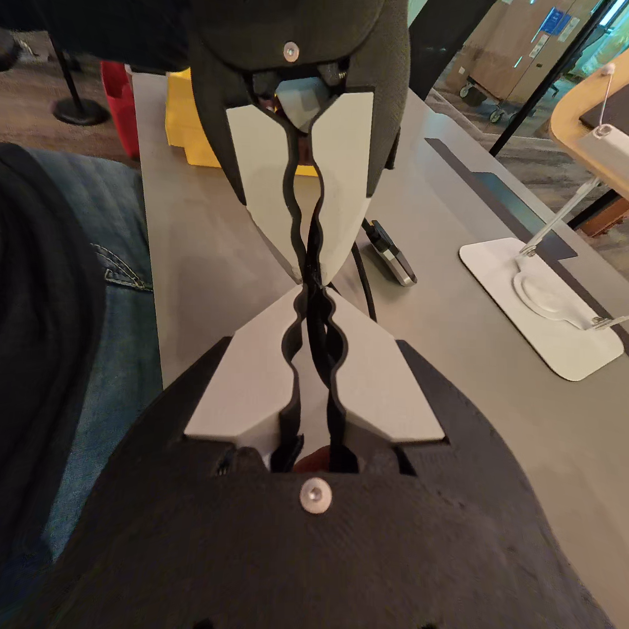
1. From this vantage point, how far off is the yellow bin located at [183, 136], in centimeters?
Approx. 32.8 cm.
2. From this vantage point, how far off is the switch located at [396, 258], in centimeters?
Approx. 30.6 cm.
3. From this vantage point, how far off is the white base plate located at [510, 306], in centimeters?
Approx. 36.3 cm.
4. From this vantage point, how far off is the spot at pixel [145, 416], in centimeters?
Approx. 6.8 cm.
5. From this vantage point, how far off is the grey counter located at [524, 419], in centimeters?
Approx. 27.8 cm.
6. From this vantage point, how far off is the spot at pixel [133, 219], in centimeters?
Approx. 31.5 cm.
